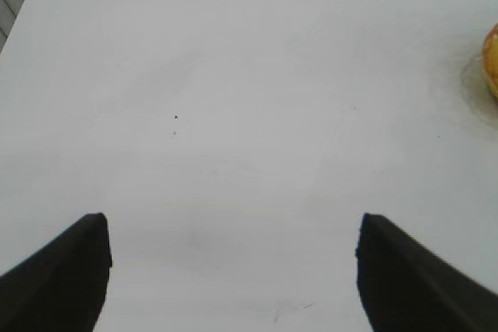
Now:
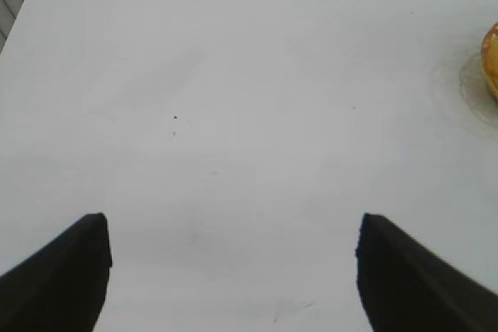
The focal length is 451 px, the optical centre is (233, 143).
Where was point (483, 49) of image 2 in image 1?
[484, 50]
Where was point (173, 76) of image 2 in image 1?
[174, 76]
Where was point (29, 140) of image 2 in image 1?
[29, 139]
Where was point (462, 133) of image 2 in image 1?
[463, 134]
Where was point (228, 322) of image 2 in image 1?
[228, 323]
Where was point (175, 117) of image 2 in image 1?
[175, 117]
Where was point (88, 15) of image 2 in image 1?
[89, 14]
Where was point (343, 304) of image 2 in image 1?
[343, 305]
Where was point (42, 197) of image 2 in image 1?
[42, 196]
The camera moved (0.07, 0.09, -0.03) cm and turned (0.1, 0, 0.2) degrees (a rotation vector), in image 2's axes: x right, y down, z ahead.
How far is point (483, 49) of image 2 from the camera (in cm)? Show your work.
In image 1: (484, 50)
Lens distortion: small
Without the rotation = (484, 50) rotated by (-0.1, 0, -0.2) degrees = (484, 50)
Parallax in x = 484 − 483 = 1 px, too small to triangulate
Depth ≈ 44.0 cm
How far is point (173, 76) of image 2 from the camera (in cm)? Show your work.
In image 1: (174, 76)
Lens distortion: small
Without the rotation = (174, 76) rotated by (-0.1, 0, -0.2) degrees = (174, 77)
Parallax in x = 174 − 173 = 1 px, too small to triangulate
Depth ≈ 46.9 cm
